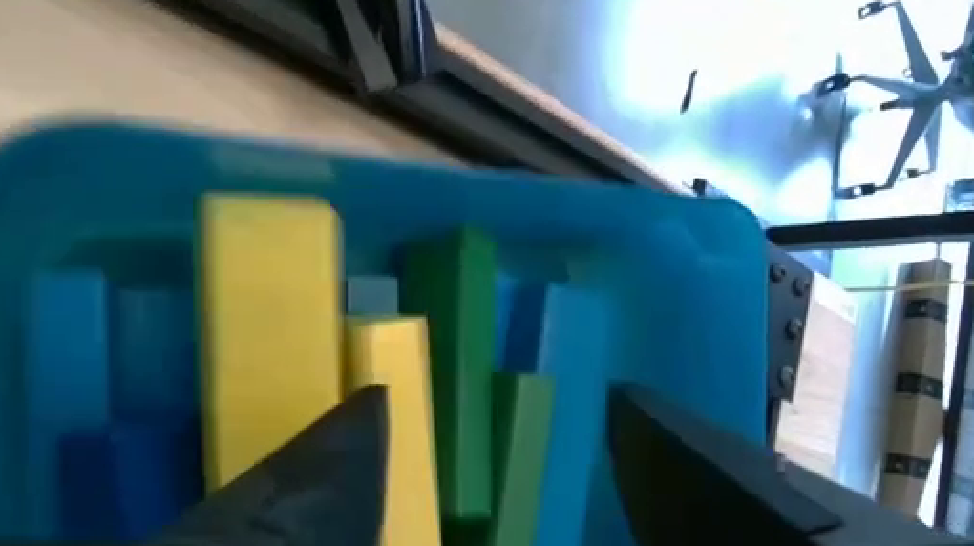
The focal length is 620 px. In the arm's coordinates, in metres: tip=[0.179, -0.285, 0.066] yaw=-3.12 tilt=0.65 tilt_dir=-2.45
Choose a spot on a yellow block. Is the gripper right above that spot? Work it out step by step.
Yellow block: pixel (270, 235)
Going straight down, the gripper lands at: (413, 407)
Gap right in the picture ≈ -0.033 m
Gap up in the picture ≈ 0.034 m
Picture right, in the arm's axes = (cos(yaw), sin(yaw)) = (cos(-3.12), sin(-3.12)) = (-1.000, -0.022)
Picture up, in the arm's axes = (-sin(yaw), cos(yaw)) = (0.022, -1.000)
Move = gap right × picture right + gap up × picture up = -0.033 × (-1.000, -0.022) + 0.034 × (0.022, -1.000) = (0.034, -0.033) m
Goal = tip + move = (0.179, -0.285) + (0.034, -0.033) = (0.213, -0.318) m
Distance to move = √(0.034² + (-0.033)²) = 0.047 m
Lined up (within 0.02 m)? 0.047 ≥ 0.02, so no
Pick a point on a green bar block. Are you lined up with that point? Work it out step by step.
Green bar block: pixel (447, 279)
Going straight down, the gripper lands at: (413, 407)
Gap right in the picture ≈ 0.017 m
Gap up in the picture ≈ 0.029 m
Picture right, in the arm's axes = (cos(yaw), sin(yaw)) = (cos(-3.12), sin(-3.12)) = (-1.000, -0.022)
Picture up, in the arm's axes = (-sin(yaw), cos(yaw)) = (0.022, -1.000)
Move = gap right × picture right + gap up × picture up = 0.017 × (-1.000, -0.022) + 0.029 × (0.022, -1.000) = (-0.016, -0.029) m
Goal = tip + move = (0.179, -0.285) + (-0.016, -0.029) = (0.163, -0.314) m
Distance to move = √((-0.016)² + (-0.029)²) = 0.033 m
Lined up (within 0.02 m)? 0.033 ≥ 0.02, so no
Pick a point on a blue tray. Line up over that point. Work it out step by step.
Blue tray: pixel (625, 239)
Going straight down, the gripper lands at: (413, 407)
Gap right in the picture ≈ 0.085 m
Gap up in the picture ≈ 0.045 m
Picture right, in the arm's axes = (cos(yaw), sin(yaw)) = (cos(-3.12), sin(-3.12)) = (-1.000, -0.022)
Picture up, in the arm's axes = (-sin(yaw), cos(yaw)) = (0.022, -1.000)
Move = gap right × picture right + gap up × picture up = 0.085 × (-1.000, -0.022) + 0.045 × (0.022, -1.000) = (-0.084, -0.047) m
Goal = tip + move = (0.179, -0.285) + (-0.084, -0.047) = (0.095, -0.332) m
Distance to move = √((-0.084)² + (-0.047)²) = 0.096 m
Lined up already (within 0.02 m)? 0.096 ≥ 0.02, so no
